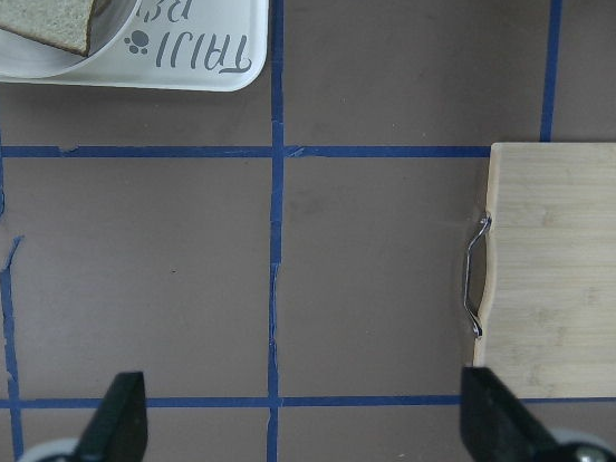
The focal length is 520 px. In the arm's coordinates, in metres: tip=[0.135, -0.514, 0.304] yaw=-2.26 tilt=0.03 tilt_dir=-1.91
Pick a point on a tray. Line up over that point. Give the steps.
Tray: pixel (195, 37)
Where the gripper would land: (267, 224)
Gap right in the picture ~ -0.057 m
Gap up in the picture ~ 0.162 m
Picture right, in the arm's axes = (cos(yaw), sin(yaw)) = (cos(-2.26), sin(-2.26)) = (-0.636, -0.772)
Picture up, in the arm's axes = (-sin(yaw), cos(yaw)) = (0.772, -0.636)
Move = gap right * picture right + gap up * picture up = -0.057 * (-0.636, -0.772) + 0.162 * (0.772, -0.636) = (0.161, -0.059) m
Goal = tip + move = (0.135, -0.514) + (0.161, -0.059) = (0.296, -0.573) m
Length of the move = sqrt(0.161**2 + (-0.059)**2) = 0.171 m
Lined up before the move (within 0.02 m)? 0.171 >= 0.02, so no
